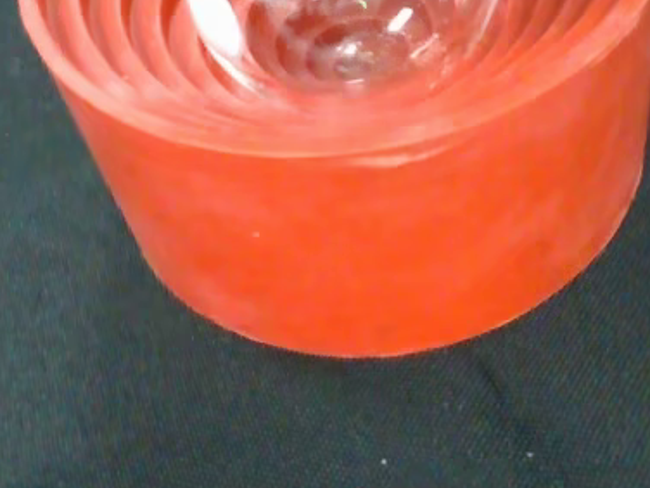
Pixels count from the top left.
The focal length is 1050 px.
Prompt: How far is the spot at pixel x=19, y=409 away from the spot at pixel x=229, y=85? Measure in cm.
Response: Around 6 cm

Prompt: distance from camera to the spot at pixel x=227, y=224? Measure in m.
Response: Around 0.14 m

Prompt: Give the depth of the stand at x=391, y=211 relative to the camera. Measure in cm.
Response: Around 13 cm

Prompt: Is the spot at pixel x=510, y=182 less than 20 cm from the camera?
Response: Yes

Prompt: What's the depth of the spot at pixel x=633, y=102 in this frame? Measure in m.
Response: Around 0.15 m

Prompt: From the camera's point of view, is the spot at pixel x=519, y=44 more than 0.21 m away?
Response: No

